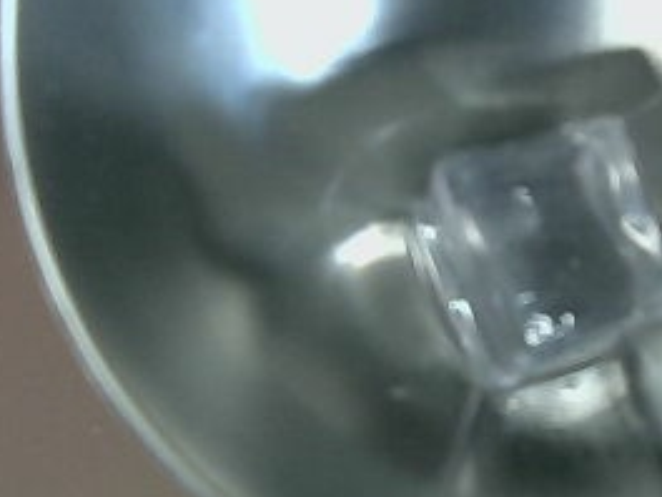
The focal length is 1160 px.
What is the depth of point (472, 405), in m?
0.13
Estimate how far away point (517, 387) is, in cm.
13.1
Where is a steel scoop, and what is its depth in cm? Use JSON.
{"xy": [623, 116], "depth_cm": 13.8}
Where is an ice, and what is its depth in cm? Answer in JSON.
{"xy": [540, 244], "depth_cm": 13.3}
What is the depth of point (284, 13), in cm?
13.7
